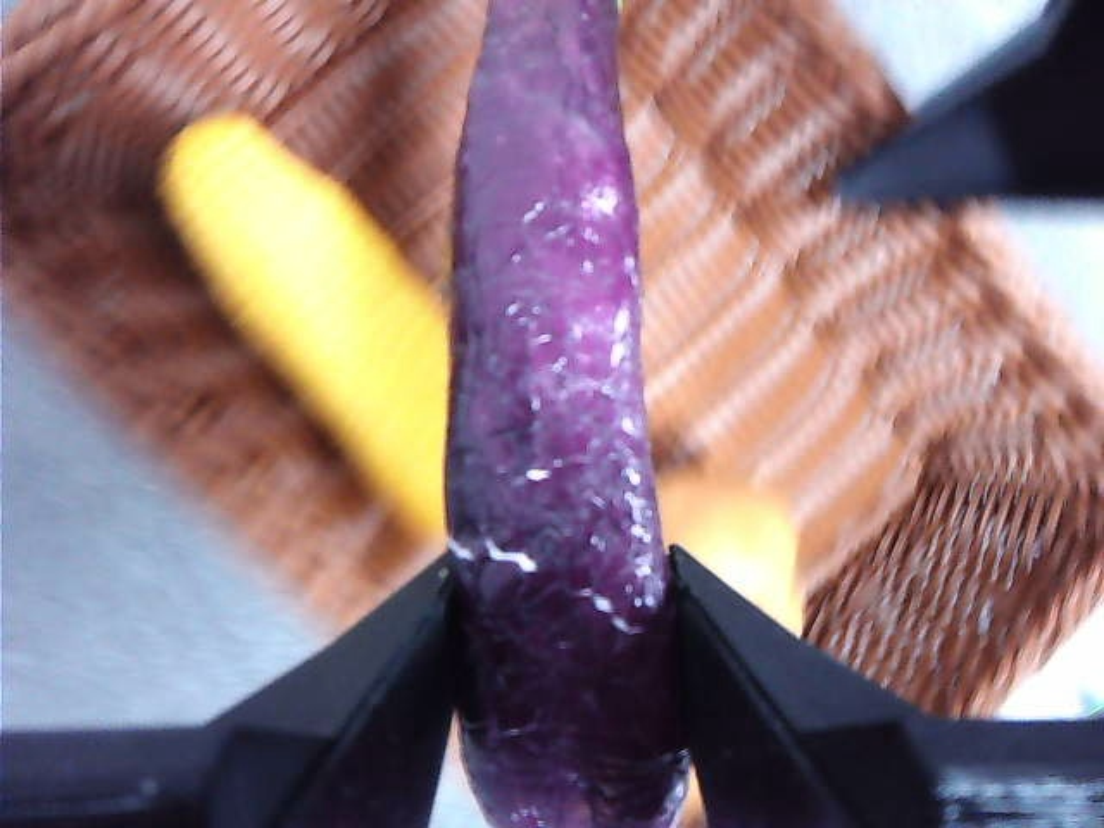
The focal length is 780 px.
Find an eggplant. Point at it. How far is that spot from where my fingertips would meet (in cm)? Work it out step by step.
Where the fingertips would meet: pixel (564, 573), depth: about 13.3 cm
Eggplant: pixel (552, 433), depth: about 10.2 cm
Ahead = object depth - fingertip depth = 10.2 - 13.3 = -3.1 cm
Right of the fingertips: about -0.2 cm
Down from the fingertips: about -2.4 cm
Total distance = sqrt(ahead^2 + right^2 + down^2) = sqrt((-3.1)^2 + (-0.2)^2 + (-2.4)^2) = 3.9 cm
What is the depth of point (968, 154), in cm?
20.9
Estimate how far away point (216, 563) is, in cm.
28.2
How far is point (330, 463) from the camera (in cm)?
25.5
